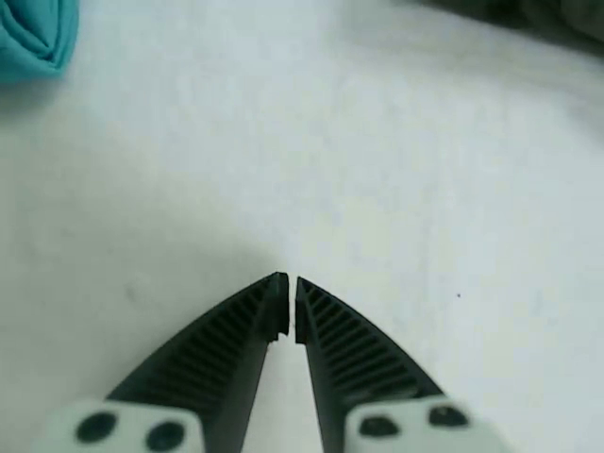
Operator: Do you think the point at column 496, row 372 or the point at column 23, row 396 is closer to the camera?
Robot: point at column 23, row 396
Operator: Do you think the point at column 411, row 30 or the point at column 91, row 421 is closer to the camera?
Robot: point at column 91, row 421
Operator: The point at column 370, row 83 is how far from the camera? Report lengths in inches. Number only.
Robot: 5.8
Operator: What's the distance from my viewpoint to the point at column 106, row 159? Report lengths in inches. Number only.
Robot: 5.2
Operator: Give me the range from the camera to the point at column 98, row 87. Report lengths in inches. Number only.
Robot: 5.3
